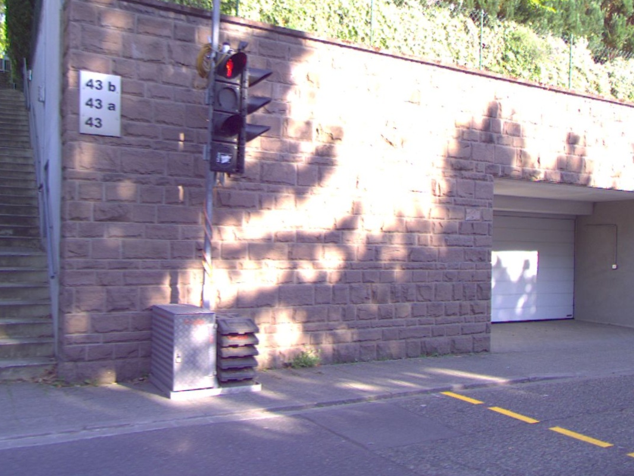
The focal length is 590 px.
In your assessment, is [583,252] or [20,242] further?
[583,252]

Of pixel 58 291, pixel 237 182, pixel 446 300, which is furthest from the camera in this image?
pixel 446 300

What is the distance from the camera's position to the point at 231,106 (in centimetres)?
573

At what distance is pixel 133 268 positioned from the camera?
603cm

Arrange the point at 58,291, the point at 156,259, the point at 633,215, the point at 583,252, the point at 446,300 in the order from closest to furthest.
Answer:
the point at 58,291
the point at 156,259
the point at 446,300
the point at 633,215
the point at 583,252

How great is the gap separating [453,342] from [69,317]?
518 cm

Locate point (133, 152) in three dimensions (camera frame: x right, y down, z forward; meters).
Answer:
(-1.93, -0.86, 6.02)

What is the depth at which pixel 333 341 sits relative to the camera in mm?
7348

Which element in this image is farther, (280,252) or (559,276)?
(559,276)

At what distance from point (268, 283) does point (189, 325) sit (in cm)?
148

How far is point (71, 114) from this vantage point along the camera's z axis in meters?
5.67

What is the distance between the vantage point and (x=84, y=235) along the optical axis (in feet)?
18.9

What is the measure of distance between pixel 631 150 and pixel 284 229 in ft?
22.7

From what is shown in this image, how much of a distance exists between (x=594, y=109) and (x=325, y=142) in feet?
17.4

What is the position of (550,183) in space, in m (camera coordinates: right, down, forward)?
(4.01, -0.91, 10.44)

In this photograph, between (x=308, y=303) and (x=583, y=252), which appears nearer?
(x=308, y=303)

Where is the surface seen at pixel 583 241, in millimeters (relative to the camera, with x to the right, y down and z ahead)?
(5747, 78, 13166)

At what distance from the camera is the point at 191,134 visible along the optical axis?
6354 millimetres

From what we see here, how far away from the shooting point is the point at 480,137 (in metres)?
8.65

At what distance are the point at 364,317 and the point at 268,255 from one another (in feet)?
5.29

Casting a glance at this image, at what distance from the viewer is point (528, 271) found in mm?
12819

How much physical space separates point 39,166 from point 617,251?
36.3 ft

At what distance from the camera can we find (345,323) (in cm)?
743
